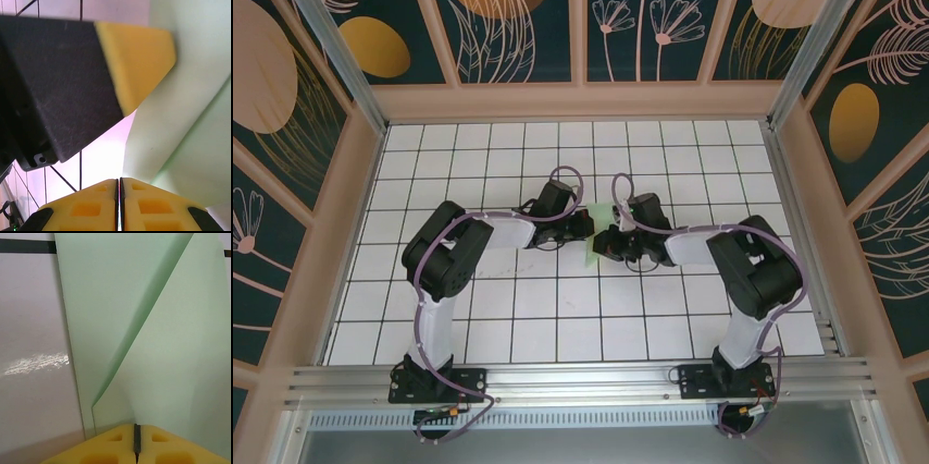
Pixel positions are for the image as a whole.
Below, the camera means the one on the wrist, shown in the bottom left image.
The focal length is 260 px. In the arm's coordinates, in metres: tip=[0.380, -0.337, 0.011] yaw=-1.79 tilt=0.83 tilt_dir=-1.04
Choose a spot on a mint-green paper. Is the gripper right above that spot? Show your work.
Mint-green paper: at (147, 336)
Going straight down, the gripper lands at: (130, 435)
Gap right in the picture ≈ 0.007 m
Gap up in the picture ≈ 0.037 m
Picture right, in the arm's axes = (cos(yaw), sin(yaw)) = (cos(-1.79), sin(-1.79)) = (-0.217, -0.976)
Picture up, in the arm's axes = (-sin(yaw), cos(yaw)) = (0.976, -0.217)
Move = gap right × picture right + gap up × picture up = 0.007 × (-0.217, -0.976) + 0.037 × (0.976, -0.217) = (0.035, -0.015) m
Target = tip + move = (0.380, -0.337) + (0.035, -0.015) = (0.415, -0.352) m
Length of the move = √(0.035² + (-0.015)²) = 0.038 m
Lined up (within 0.02 m)? 0.038 ≥ 0.02, so no
